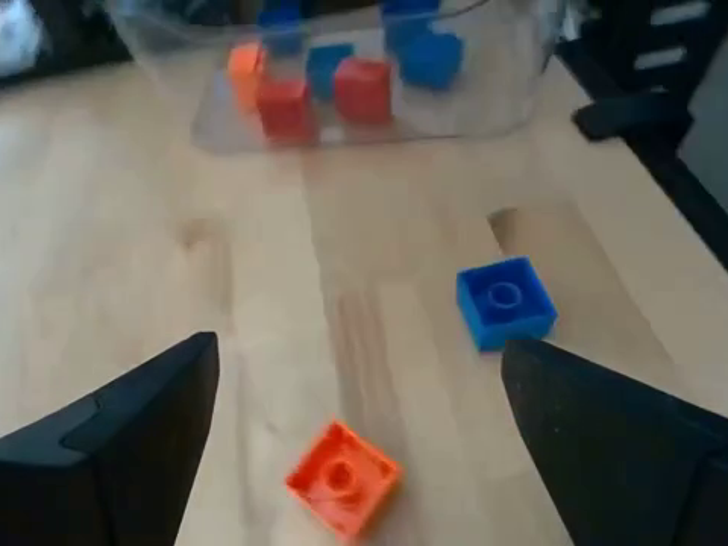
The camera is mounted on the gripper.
Q: Name the side of the small blue block at <508, 310> where the small orange block at <343, 478> is, left or right.
A: Left
Q: Scrolling through this picture from its upper end, which of the small blue block at <508, 310> or the small orange block at <343, 478> do you come across first?
A: The small blue block
Q: Viewed from the camera, which direction does the small red block at <363, 76> move if it trades places with the small blue block at <508, 310>: left or right?
A: Right
Q: Moving straight from the camera at a steady speed, which of the small red block at <363, 76> or the small orange block at <343, 478> would be reached sooner?
A: The small orange block
